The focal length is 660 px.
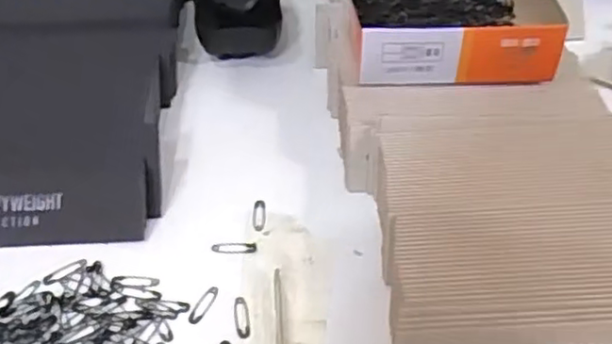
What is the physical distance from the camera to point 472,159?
11.12 inches

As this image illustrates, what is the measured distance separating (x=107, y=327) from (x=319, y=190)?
11.7 centimetres

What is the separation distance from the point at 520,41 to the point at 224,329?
0.188 meters

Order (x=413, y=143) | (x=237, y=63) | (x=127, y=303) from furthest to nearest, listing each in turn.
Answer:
1. (x=237, y=63)
2. (x=413, y=143)
3. (x=127, y=303)

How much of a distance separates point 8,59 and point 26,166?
84 mm

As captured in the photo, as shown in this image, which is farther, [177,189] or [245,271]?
[177,189]

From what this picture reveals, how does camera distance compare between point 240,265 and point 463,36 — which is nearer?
point 240,265

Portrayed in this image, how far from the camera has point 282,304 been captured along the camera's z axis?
0.847ft

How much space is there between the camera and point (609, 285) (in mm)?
235

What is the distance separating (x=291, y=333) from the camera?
24.9 cm

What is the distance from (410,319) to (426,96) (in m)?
0.130

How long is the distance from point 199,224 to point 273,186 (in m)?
0.043

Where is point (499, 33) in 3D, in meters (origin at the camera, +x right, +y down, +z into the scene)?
(0.089, -0.064, 0.311)

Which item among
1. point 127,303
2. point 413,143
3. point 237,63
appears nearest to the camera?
point 127,303

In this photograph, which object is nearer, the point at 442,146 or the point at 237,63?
the point at 442,146

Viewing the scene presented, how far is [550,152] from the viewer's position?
0.288 metres

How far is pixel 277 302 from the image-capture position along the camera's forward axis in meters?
0.259

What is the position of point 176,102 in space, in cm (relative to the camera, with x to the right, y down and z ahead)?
(-7.2, -3.9, 36.3)

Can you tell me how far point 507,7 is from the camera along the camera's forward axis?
1.275 ft

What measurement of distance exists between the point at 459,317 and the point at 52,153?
0.679ft

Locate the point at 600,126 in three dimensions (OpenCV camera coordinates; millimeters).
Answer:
(134, -21, 307)

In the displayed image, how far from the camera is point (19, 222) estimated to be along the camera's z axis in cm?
28.0

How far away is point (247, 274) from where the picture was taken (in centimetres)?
27.1
